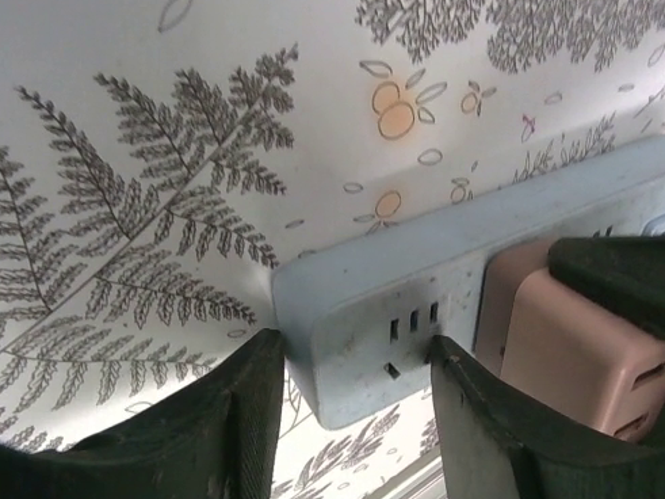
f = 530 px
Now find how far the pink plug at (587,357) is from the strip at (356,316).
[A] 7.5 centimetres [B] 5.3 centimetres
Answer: [B]
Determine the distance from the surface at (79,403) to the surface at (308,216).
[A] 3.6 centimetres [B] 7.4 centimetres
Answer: [B]
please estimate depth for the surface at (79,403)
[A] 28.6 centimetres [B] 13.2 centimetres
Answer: [B]
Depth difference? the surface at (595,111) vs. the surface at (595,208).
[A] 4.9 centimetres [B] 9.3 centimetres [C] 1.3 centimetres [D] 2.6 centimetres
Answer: [D]
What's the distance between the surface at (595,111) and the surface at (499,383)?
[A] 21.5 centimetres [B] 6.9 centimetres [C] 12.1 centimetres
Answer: [C]
